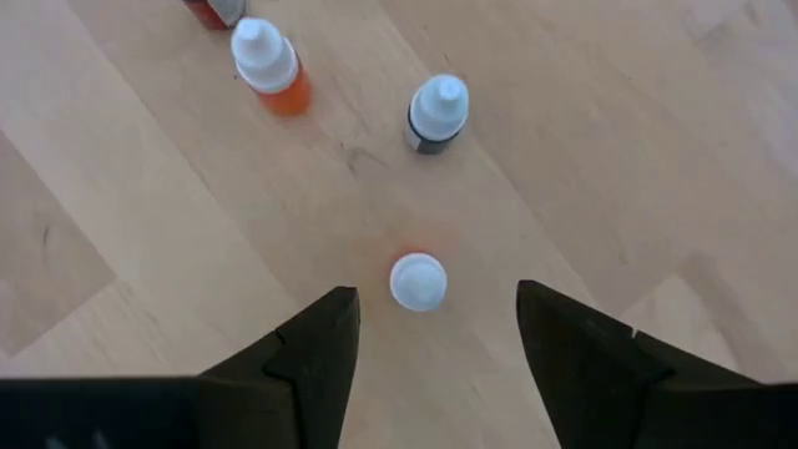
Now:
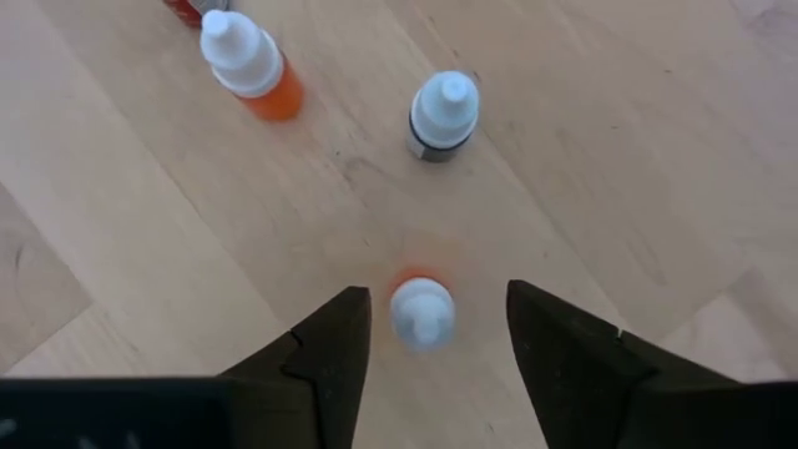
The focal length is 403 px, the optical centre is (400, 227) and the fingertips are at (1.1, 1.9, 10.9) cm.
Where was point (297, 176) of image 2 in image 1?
[306, 165]
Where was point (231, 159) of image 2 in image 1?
[246, 148]
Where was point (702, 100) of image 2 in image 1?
[658, 104]
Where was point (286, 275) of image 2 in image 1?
[295, 254]
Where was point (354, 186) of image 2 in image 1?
[357, 174]
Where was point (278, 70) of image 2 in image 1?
[294, 70]
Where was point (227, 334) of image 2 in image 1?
[240, 308]
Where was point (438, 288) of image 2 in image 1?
[432, 262]
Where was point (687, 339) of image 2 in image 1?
[646, 312]
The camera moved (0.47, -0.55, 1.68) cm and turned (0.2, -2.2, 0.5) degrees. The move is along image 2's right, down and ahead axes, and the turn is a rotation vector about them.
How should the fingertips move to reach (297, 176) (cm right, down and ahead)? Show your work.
Match in image 1: (306, 165)
Lens distortion: small
Without the rotation = (306, 165) rotated by (-0.2, 2.2, -0.5) degrees = (322, 168)
Disparity in x = 322 - 297 = 25 px
Pixels from centre = 322 - 400 = -78 px
Depth = (focal length · move right - pixels from centre · move ahead) / disparity = (403 · 0.47 - (-78) · 1.68) / 25 = (189.41 - (-131.04)) / 25 = 320.45 / 25 = 12.8 cm
Right of the camera = (x - centre x) · depth / focal length = (297 - 400) · 12.8 / 403 = -3.3 cm
Down from the camera = (y - centre y) · depth / focal length = (176 - 227) · 12.8 / 403 = -1.6 cm
From the fingertips = (right, down, depth) - fingertips = (-3.3, -1.6, 12.8) - (1.1, 1.9, 10.9) = (-4.4, -3.5, 1.9) cm
Between the fingers? no
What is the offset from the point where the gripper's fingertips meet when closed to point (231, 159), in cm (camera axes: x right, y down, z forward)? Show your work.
Match in image 1: (246, 148)
Lens distortion: small
Without the rotation = (246, 148) rotated by (-0.2, 2.2, -0.5) degrees = (263, 152)
Disparity in x = 263 - 231 = 32 px
Pixels from centre = 263 - 400 = -137 px
Depth = (focal length · move right - pixels from centre · move ahead) / disparity = (403 · 0.47 - (-137) · 1.68) / 32 = (189.41 - (-230.16)) / 32 = 419.57 / 32 = 13.1 cm
Right of the camera = (x - centre x) · depth / focal length = (231 - 400) · 13.1 / 403 = -5.5 cm
Down from the camera = (y - centre y) · depth / focal length = (159 - 227) · 13.1 / 403 = -2.2 cm
From the fingertips = (right, down, depth) - fingertips = (-5.5, -2.2, 13.1) - (1.1, 1.9, 10.9) = (-6.6, -4.1, 2.2) cm
Between the fingers? no
